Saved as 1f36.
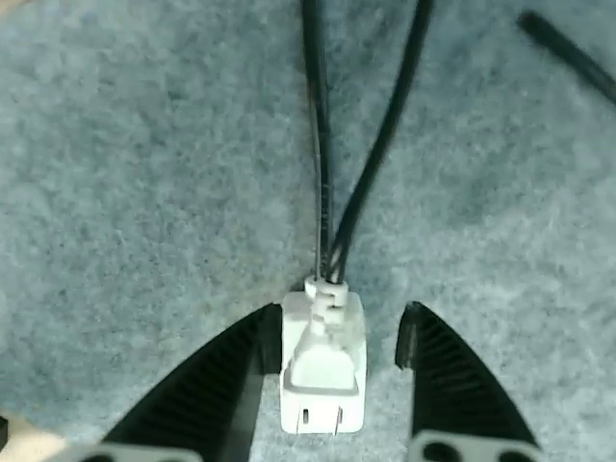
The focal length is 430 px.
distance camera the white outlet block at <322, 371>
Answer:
13.9 centimetres
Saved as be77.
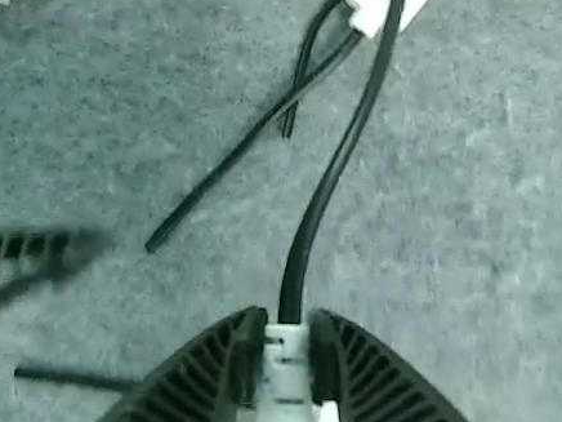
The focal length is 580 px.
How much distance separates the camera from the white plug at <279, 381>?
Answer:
11.6 centimetres
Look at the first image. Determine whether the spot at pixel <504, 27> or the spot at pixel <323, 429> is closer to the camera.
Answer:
The spot at pixel <504, 27>
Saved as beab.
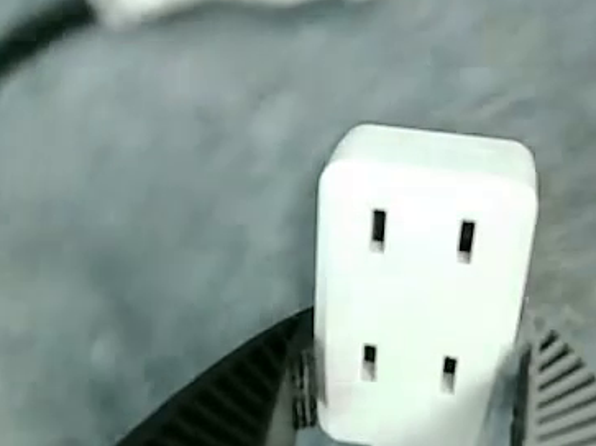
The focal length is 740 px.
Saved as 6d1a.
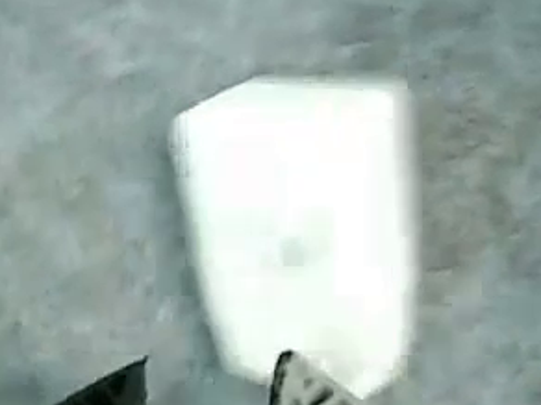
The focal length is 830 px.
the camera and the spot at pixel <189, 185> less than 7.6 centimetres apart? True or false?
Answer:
False
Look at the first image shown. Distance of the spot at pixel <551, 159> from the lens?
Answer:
14.1 centimetres
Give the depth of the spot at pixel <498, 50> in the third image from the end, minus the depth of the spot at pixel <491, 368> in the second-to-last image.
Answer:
12.9 centimetres
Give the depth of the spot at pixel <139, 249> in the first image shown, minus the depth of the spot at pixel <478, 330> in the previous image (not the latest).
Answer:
3.7 centimetres
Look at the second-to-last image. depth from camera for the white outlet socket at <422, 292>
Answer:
10.8 centimetres
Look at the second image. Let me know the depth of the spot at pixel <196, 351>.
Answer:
10.4 centimetres
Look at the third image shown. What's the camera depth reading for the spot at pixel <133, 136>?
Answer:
12.0 centimetres
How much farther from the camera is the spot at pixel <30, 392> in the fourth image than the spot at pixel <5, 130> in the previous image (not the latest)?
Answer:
3.7 centimetres
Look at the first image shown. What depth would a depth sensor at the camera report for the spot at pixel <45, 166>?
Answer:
13.4 centimetres
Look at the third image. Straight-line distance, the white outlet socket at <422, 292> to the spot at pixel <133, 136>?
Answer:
5.1 centimetres
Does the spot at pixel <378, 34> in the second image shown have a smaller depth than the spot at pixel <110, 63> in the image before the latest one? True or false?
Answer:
False
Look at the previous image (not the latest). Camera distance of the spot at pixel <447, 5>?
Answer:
10.5 centimetres
